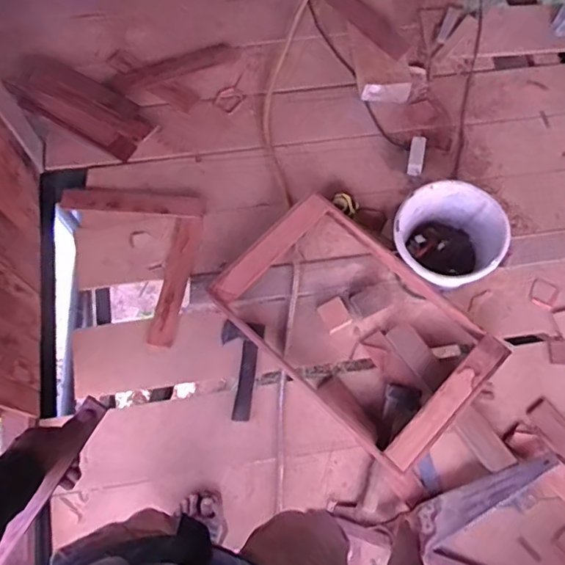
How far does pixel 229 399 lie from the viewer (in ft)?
5.13

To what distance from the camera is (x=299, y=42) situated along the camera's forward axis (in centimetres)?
198.1

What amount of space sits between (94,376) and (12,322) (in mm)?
275

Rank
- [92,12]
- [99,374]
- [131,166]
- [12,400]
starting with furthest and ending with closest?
[92,12] → [131,166] → [99,374] → [12,400]

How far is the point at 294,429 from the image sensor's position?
1.54 meters

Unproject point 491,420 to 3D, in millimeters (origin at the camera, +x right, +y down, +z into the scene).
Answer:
(559, 370, 1545)

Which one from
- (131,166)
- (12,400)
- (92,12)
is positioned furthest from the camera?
(92,12)

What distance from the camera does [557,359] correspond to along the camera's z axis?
62.45 inches

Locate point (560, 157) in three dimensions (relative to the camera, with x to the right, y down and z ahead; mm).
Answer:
(882, -396, 1827)

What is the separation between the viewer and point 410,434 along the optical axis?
1445 mm

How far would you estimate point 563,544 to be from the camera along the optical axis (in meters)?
1.45

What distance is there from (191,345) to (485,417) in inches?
32.38

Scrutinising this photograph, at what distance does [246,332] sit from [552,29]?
1.50 metres

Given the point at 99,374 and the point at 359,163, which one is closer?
the point at 99,374

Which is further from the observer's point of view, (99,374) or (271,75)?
(271,75)

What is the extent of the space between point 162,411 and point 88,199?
0.69 meters

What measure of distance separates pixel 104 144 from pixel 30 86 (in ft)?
1.05

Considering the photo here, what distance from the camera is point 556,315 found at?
5.361ft

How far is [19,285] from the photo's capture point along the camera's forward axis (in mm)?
1515

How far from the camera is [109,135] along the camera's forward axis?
71.99 inches

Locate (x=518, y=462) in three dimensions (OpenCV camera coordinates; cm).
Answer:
(60.9, 46.5, 148.9)

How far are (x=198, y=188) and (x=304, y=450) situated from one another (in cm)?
83.3

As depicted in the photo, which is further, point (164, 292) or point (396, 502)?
point (164, 292)
